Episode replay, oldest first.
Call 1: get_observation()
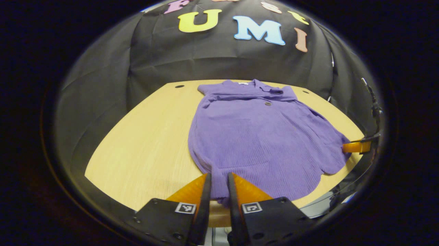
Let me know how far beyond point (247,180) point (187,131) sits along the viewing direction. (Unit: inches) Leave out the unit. 4.5
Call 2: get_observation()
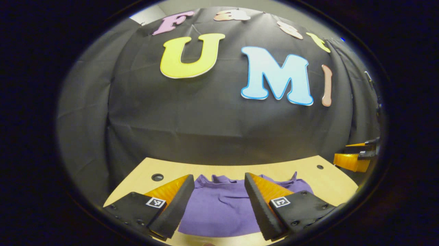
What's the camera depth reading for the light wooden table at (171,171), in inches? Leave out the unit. 17.6
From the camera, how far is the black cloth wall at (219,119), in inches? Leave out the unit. 19.4
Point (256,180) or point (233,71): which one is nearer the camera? point (256,180)
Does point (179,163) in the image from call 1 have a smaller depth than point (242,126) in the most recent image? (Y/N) Y
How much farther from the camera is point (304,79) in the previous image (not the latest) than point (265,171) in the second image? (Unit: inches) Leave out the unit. 8.8
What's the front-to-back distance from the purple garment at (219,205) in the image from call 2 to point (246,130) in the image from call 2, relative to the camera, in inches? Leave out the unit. 9.1
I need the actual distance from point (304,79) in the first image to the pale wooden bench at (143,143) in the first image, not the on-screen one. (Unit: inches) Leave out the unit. 46.4
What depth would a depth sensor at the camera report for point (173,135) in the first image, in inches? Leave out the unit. 9.8
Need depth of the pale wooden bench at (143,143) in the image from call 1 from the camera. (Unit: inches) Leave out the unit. 8.6
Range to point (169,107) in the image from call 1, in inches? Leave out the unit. 14.9
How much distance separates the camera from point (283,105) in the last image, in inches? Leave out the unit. 17.6
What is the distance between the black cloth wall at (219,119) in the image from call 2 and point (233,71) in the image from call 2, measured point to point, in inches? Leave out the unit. 10.5
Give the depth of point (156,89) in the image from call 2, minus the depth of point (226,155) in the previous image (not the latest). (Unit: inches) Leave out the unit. 12.0
